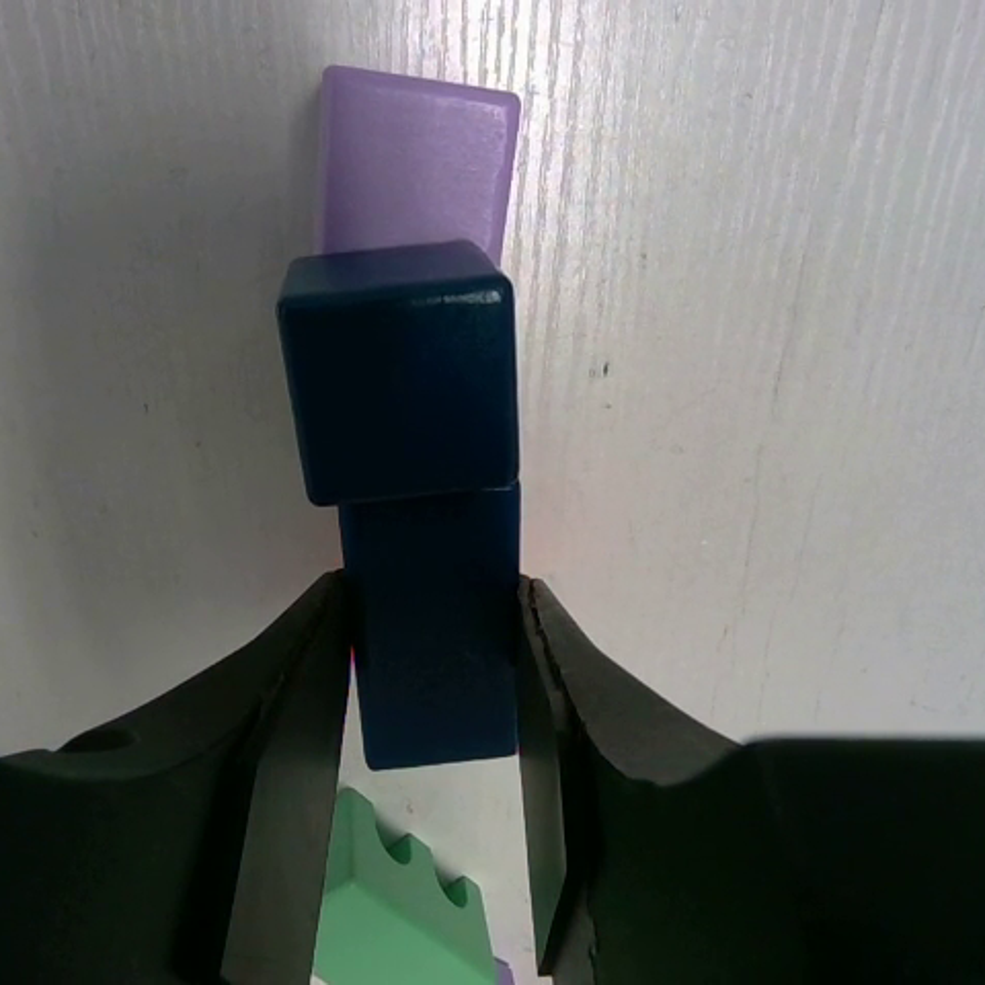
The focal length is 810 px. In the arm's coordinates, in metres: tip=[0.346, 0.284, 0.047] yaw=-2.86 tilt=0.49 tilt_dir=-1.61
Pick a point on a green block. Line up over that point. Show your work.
Green block: at (395, 928)
Where the gripper would land: (436, 594)
Offset right in the picture ≈ -0.010 m
Offset up in the picture ≈ -0.097 m
Picture right, in the arm's axes = (cos(yaw), sin(yaw)) = (cos(-2.86), sin(-2.86)) = (-0.961, -0.278)
Picture up, in the arm's axes = (-sin(yaw), cos(yaw)) = (0.278, -0.961)
Move = offset right × picture right + offset up × picture up = -0.010 × (-0.961, -0.278) + (-0.097) × (0.278, -0.961) = (-0.017, 0.096) m
Target = tip + move = (0.346, 0.284) + (-0.017, 0.096) = (0.329, 0.380) m
Distance to move = √((-0.017)² + 0.096²) = 0.097 m
Already lined up (within 0.02 m)? 0.097 ≥ 0.02, so no
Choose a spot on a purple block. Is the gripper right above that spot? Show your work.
Purple block: at (417, 148)
Where the gripper would land: (436, 594)
Offset right in the picture ≈ -0.002 m
Offset up in the picture ≈ 0.077 m
Picture right, in the arm's axes = (cos(yaw), sin(yaw)) = (cos(-2.86), sin(-2.86)) = (-0.961, -0.278)
Picture up, in the arm's axes = (-sin(yaw), cos(yaw)) = (0.278, -0.961)
Move = offset right × picture right + offset up × picture up = -0.002 × (-0.961, -0.278) + 0.077 × (0.278, -0.961) = (0.023, -0.073) m
Target = tip + move = (0.346, 0.284) + (0.023, -0.073) = (0.369, 0.211) m
Distance to move = √(0.023² + (-0.073)²) = 0.077 m
Lined up (within 0.02 m)? 0.077 ≥ 0.02, so no
